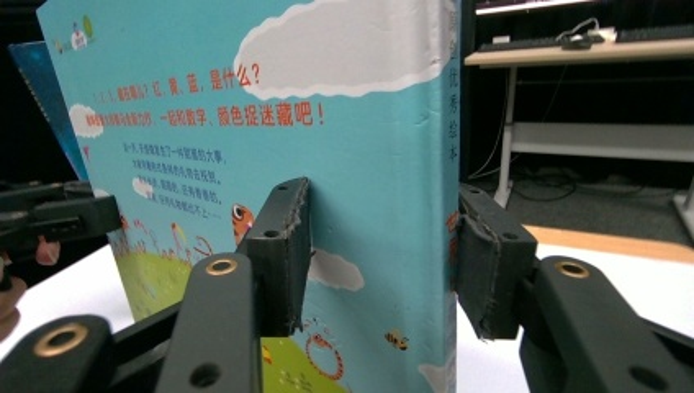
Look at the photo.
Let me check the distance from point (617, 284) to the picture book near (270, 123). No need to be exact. Estimated: 414 millimetres.
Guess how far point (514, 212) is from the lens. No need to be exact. 1732 millimetres, roughly.
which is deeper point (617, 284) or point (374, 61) Point (617, 284), it's more distant.
